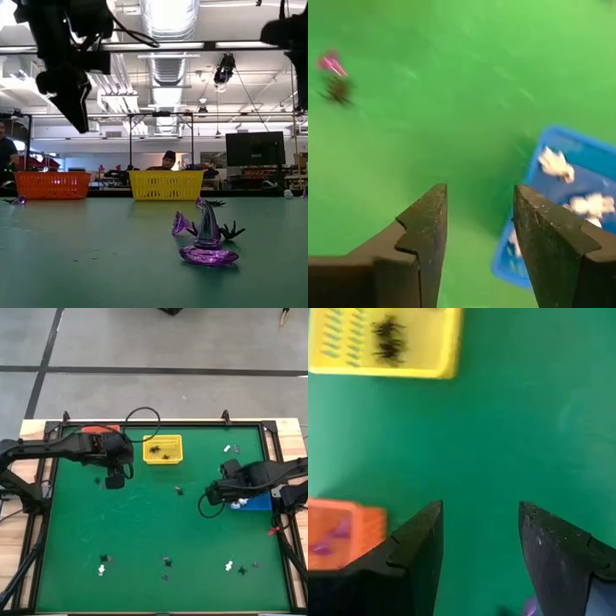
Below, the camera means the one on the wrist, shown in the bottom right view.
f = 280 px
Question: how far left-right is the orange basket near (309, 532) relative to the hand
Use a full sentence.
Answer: The TCP must translate sideways to align with the orange basket near (309, 532), by 16 centimeters to the left.

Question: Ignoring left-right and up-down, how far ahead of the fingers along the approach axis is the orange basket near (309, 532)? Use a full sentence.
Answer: Along the tool axis, the orange basket near (309, 532) sits beyond the tool tip by 14 centimeters.

